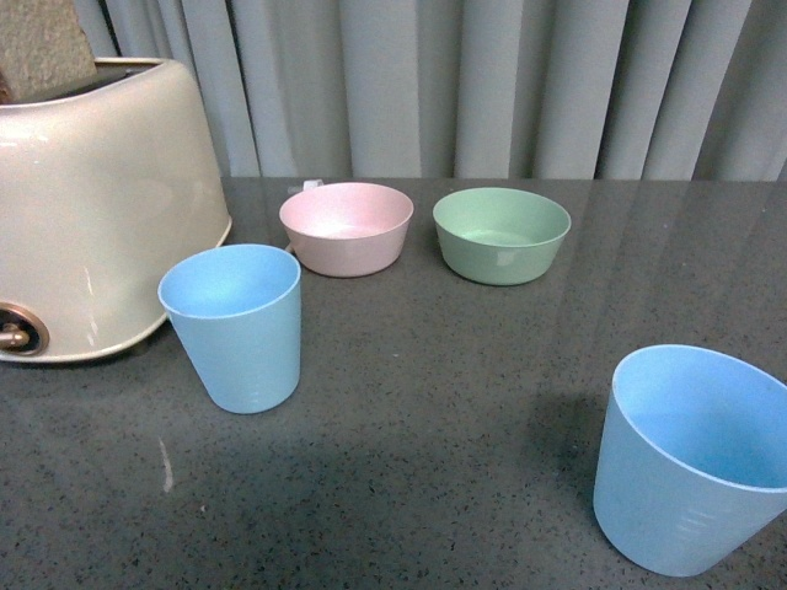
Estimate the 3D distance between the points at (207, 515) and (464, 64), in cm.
52.9
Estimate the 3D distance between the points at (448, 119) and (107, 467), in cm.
53.0
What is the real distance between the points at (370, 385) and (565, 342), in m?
0.15
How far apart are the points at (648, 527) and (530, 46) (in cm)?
51.5
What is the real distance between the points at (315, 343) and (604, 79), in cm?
47.4
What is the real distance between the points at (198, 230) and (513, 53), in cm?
38.4
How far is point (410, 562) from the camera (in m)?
0.22
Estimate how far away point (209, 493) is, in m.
0.25
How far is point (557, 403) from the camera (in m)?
0.30
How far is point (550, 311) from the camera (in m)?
0.38
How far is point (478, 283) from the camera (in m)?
0.41
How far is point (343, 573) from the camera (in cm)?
21.7
